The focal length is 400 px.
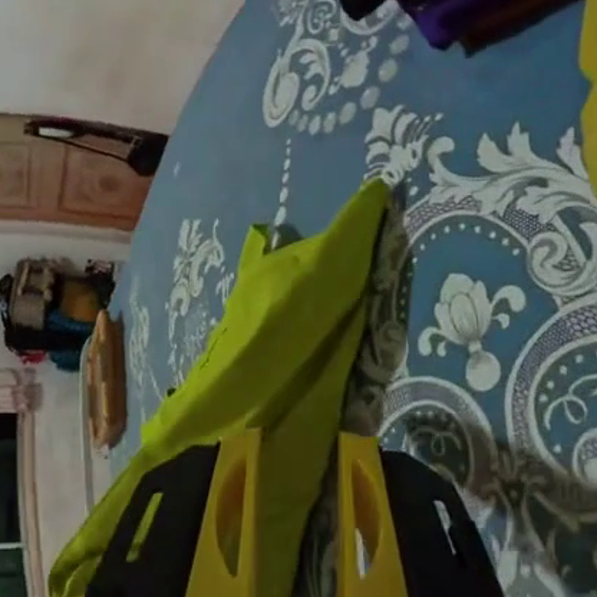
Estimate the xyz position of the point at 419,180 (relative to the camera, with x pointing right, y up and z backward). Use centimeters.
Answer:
(8.6, 9.0, -29.4)

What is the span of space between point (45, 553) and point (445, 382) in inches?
175.63

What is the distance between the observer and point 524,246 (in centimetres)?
21.5

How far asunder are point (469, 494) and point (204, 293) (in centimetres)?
54.9

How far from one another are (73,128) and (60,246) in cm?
130.8

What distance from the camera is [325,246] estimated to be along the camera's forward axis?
1.004 feet

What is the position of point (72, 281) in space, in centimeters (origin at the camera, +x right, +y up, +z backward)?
(-223.9, 30.1, -379.1)

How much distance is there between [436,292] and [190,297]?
551mm

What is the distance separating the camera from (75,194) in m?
3.308

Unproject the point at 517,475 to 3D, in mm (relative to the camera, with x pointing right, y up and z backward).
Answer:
(121, -87, -184)

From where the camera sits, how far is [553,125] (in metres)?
0.208

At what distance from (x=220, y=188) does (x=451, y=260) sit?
19.45 inches

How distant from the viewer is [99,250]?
3824mm

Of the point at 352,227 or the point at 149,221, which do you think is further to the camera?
the point at 149,221

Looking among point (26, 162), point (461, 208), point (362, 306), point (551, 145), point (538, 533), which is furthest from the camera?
point (26, 162)

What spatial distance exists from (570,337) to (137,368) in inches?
44.70

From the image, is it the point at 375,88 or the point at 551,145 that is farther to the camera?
the point at 375,88

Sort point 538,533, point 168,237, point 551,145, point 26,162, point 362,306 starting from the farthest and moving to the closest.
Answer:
point 26,162
point 168,237
point 362,306
point 551,145
point 538,533

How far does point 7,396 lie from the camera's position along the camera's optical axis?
11.592 feet

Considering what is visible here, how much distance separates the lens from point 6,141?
269.5 cm

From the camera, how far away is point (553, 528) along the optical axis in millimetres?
157

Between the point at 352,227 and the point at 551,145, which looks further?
the point at 352,227

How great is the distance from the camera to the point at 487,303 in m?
0.228
